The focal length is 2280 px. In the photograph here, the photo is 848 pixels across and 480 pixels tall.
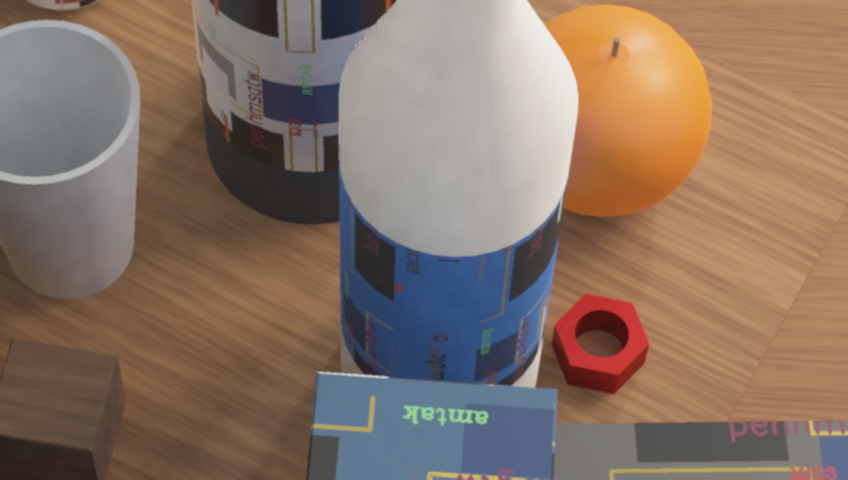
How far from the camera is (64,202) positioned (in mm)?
818

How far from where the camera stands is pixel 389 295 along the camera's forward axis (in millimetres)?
771

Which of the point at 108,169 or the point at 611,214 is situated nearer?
the point at 108,169

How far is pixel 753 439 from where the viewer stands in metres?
0.80

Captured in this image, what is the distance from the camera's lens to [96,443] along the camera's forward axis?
0.83m

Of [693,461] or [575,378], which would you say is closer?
[693,461]

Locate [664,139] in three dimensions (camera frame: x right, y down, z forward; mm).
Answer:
(91, -38, 866)

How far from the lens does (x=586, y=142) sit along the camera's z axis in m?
0.86

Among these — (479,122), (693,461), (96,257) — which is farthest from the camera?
(96,257)

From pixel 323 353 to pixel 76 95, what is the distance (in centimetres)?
13.7

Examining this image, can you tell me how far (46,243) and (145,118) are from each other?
0.354ft

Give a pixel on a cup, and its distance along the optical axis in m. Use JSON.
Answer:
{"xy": [60, 132], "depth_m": 0.885}

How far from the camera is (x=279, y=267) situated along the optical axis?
0.91 metres

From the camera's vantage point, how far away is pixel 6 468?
846mm

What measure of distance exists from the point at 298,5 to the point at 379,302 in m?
0.11

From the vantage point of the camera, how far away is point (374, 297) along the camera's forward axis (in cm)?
78.0

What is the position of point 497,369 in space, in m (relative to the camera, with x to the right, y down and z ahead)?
(0.026, 0.046, 0.815)
